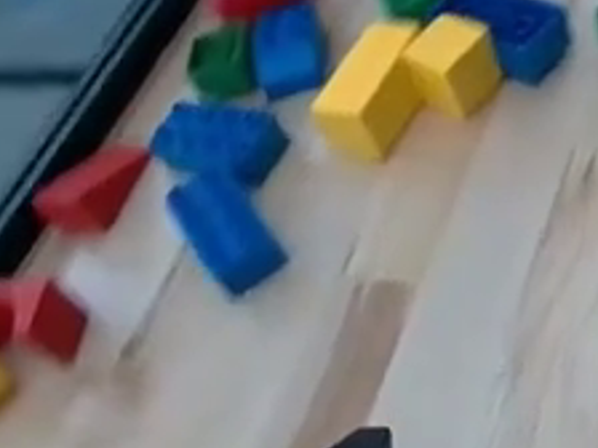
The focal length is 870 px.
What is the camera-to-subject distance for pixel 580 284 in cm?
31.9

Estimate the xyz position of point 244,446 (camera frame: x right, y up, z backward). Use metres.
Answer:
(-0.021, -0.087, -0.340)

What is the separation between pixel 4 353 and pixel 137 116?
0.15 meters

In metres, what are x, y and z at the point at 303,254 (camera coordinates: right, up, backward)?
(0.003, -0.014, -0.394)

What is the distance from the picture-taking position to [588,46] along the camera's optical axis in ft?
1.31

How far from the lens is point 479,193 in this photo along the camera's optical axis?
14.62 inches

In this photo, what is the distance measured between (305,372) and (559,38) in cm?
19.0

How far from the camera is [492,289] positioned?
336 millimetres

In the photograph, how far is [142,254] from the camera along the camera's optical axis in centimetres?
44.0

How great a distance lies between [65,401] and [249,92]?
0.608 feet

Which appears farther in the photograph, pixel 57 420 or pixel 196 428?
pixel 57 420

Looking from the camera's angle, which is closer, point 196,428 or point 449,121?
point 196,428

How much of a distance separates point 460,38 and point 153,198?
0.576ft

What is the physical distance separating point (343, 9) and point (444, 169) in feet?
0.50

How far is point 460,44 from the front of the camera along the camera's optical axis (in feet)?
1.29

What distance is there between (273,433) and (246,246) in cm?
8.6

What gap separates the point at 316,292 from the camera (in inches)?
14.80

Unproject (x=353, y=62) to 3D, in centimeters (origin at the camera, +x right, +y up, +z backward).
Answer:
(2.7, 7.4, -41.7)

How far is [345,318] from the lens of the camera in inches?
14.12

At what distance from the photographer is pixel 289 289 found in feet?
1.26
